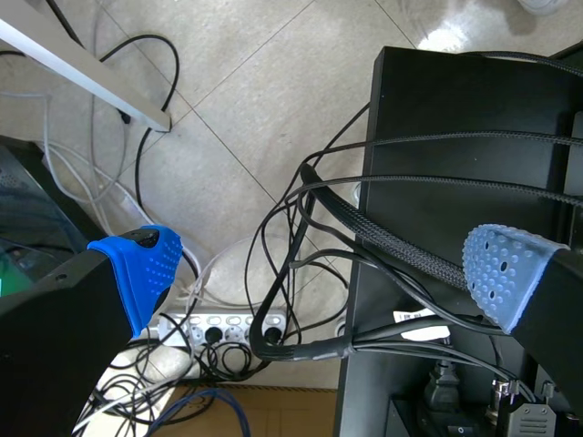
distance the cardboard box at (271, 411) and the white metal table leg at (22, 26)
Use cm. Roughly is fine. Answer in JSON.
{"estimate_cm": 71}
